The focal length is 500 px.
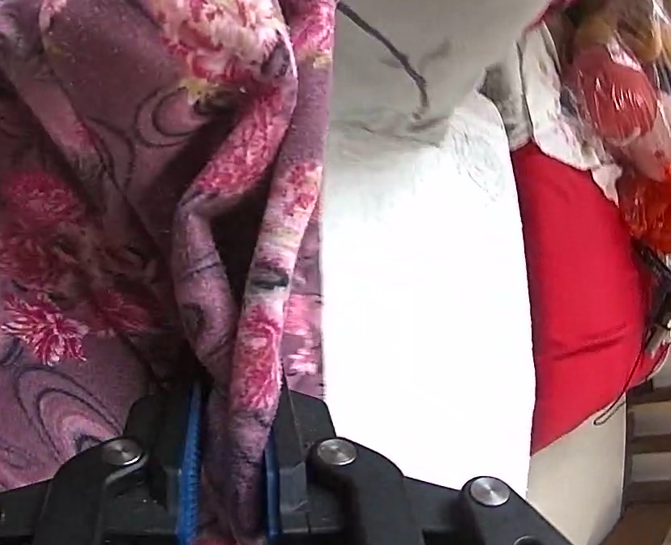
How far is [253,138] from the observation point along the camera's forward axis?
0.096 m

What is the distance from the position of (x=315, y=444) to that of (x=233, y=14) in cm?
8.5

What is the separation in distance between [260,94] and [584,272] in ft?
2.126

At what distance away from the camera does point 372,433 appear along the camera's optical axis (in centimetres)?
31.7

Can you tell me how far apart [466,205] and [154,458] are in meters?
0.397

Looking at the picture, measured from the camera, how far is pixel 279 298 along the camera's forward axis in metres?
0.093

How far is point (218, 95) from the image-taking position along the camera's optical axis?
3.88 inches

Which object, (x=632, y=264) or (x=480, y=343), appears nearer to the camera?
(x=480, y=343)

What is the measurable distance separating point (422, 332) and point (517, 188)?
31.9 centimetres

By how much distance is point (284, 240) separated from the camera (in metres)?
0.095

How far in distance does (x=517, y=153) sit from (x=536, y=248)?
12.2 cm

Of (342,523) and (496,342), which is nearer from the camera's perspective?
(342,523)

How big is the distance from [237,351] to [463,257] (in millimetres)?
349

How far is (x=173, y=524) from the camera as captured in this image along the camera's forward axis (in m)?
0.066

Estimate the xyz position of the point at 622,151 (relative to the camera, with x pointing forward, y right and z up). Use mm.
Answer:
(692, 474, 175)

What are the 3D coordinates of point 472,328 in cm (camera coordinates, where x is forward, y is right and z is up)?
(40.6, 11.5, -4.7)

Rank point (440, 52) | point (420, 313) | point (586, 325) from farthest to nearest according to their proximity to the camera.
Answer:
point (586, 325) → point (420, 313) → point (440, 52)

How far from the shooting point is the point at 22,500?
0.063m

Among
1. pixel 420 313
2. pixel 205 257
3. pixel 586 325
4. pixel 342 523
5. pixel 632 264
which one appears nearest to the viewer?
pixel 342 523

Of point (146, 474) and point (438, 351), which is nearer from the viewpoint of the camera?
point (146, 474)

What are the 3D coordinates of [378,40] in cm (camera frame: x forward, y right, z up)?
(24.1, 2.7, 12.0)

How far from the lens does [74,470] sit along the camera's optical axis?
0.223 ft

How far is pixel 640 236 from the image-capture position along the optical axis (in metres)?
0.778
